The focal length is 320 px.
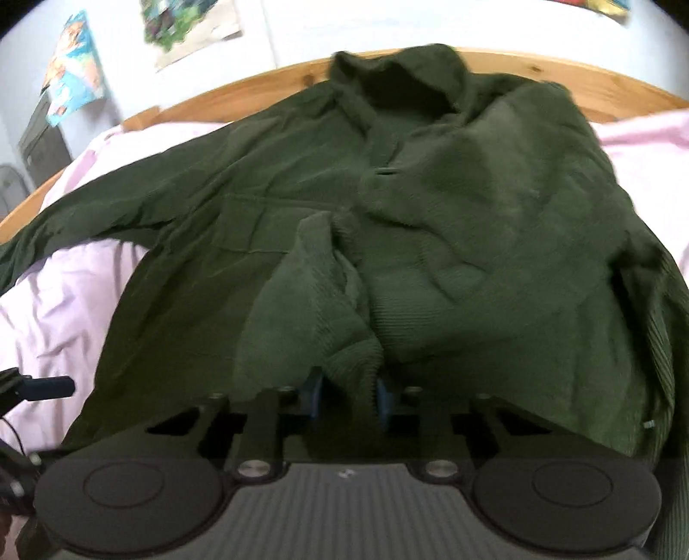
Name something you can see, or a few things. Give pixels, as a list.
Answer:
- green jacket (473, 194)

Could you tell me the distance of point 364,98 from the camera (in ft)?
1.056

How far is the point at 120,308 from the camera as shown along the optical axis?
0.306 meters

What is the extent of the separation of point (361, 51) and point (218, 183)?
289mm

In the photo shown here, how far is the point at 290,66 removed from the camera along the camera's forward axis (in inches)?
15.75

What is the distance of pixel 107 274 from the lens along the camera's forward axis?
1.049ft

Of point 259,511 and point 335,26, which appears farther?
point 335,26

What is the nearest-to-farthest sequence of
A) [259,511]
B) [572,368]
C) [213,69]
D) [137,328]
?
[259,511] → [572,368] → [137,328] → [213,69]

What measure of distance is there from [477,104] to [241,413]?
1.123ft

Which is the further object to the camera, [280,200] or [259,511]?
[280,200]

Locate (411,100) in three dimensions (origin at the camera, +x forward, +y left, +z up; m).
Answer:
(0.298, -0.068, 0.219)

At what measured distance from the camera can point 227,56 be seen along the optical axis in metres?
0.421

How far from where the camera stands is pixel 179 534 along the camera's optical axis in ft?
0.110

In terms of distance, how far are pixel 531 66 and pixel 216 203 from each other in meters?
0.414

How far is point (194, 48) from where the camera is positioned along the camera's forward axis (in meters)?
0.414

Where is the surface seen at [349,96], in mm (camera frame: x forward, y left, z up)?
(323, 0, 239)

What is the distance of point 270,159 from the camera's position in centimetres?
36.2

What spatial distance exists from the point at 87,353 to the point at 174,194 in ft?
0.747
